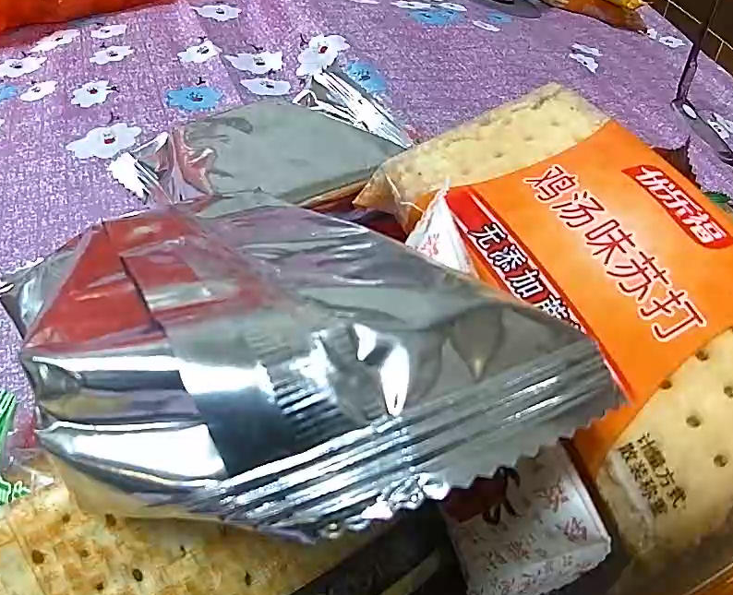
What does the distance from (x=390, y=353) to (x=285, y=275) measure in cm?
2.0

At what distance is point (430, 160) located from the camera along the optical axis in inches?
5.00

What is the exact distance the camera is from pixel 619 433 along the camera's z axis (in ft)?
0.259

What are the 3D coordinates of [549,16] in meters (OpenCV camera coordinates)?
(0.160, -0.228, 0.406)

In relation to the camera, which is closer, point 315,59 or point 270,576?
point 270,576

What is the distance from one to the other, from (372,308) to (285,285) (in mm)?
12

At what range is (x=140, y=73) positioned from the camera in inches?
8.98

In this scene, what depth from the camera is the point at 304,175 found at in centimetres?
15.6

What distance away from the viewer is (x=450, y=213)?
0.104 metres

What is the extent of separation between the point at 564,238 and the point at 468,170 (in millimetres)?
29

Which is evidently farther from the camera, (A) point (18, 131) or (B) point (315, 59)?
(B) point (315, 59)

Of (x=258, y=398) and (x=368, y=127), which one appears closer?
(x=258, y=398)

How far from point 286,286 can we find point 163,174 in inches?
4.30

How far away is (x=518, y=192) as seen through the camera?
0.109 m

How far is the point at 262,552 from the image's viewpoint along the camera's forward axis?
0.077 meters

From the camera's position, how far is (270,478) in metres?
0.059

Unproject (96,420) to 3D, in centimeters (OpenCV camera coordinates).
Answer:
(-3.2, 1.4, 6.1)

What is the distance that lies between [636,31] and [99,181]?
49.1 cm

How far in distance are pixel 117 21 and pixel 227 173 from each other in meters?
0.186

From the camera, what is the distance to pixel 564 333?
7.3 cm

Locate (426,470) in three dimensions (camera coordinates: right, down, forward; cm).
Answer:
(0.7, 1.9, 6.2)

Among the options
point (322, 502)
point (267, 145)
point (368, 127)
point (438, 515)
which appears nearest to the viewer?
point (322, 502)

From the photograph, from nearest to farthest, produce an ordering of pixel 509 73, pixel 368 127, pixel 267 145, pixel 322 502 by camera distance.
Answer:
pixel 322 502 < pixel 267 145 < pixel 368 127 < pixel 509 73
